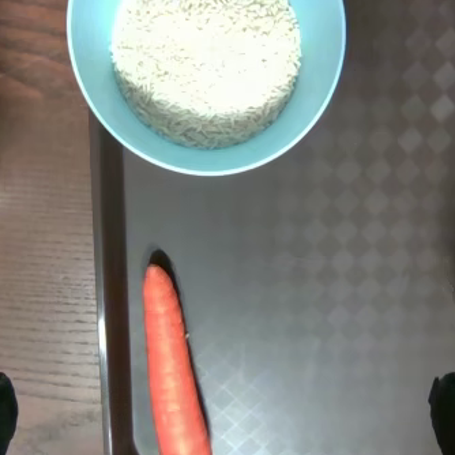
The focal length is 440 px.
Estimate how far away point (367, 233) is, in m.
0.26
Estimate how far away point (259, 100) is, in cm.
22.8
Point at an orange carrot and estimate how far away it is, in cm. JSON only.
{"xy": [179, 422], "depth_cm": 24.9}
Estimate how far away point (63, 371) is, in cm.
26.6
